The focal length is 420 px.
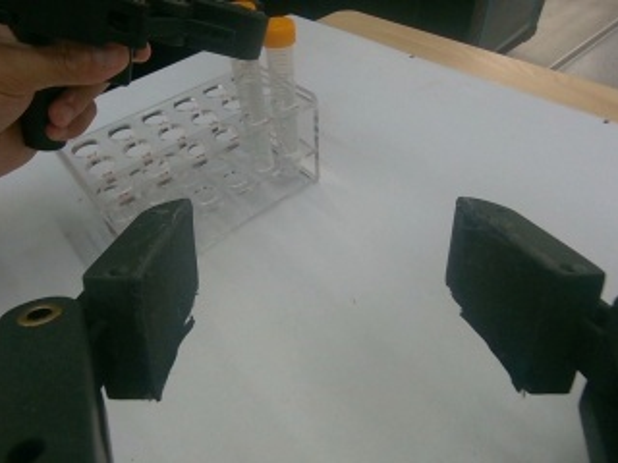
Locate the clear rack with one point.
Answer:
(176,163)

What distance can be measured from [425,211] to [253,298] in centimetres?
13.7

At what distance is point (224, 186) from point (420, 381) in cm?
16.6

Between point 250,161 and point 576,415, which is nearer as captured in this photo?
point 576,415

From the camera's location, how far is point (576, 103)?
1.384ft

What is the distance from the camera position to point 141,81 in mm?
456

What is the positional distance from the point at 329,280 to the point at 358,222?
0.054 metres

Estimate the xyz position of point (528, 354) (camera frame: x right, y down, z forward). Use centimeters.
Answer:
(4.0, 2.2, 7.8)

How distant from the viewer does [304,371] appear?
0.225m

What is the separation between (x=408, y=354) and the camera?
0.753ft

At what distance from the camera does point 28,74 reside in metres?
0.188

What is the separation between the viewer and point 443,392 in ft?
0.704

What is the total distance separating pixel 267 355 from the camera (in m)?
0.232

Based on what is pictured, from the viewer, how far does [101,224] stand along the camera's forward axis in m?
0.306

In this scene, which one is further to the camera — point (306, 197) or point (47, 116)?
point (306, 197)

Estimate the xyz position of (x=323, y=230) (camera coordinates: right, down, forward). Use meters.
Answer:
(0.010, -0.001, 0.294)

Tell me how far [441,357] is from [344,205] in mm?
128

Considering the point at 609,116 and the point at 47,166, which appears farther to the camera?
the point at 609,116
